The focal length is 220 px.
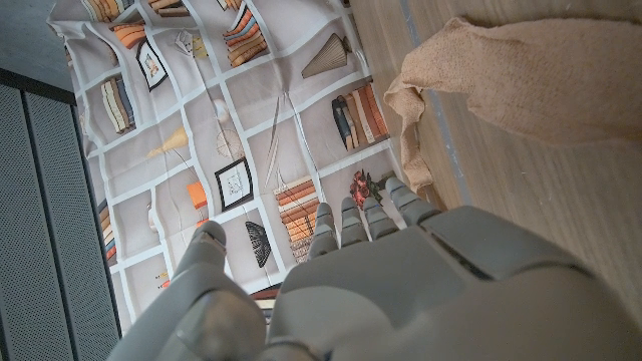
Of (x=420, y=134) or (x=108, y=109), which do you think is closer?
(x=420, y=134)

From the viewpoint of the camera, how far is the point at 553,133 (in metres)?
0.112

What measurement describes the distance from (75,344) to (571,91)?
1660mm

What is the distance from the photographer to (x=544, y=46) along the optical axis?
0.408ft

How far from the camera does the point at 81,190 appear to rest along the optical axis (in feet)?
3.956

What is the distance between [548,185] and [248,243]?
554mm

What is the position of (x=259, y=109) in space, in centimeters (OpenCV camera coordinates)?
(-15.0, -18.3, 58.5)

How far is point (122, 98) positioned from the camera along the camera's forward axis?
0.670 meters

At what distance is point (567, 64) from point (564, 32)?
0.050 ft

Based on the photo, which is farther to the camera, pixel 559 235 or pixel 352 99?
pixel 352 99

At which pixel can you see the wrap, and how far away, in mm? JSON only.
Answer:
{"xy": [522, 80], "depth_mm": 131}

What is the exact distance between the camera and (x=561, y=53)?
116 mm

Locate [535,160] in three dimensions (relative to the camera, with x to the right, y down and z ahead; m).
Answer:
(0.149, -0.016, 0.152)

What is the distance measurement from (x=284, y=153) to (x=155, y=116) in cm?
40.3

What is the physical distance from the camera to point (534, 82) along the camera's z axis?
0.126 m

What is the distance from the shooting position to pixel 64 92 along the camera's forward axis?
127.4cm

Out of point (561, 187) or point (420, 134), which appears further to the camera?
point (420, 134)

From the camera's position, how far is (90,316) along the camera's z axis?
1.071 meters
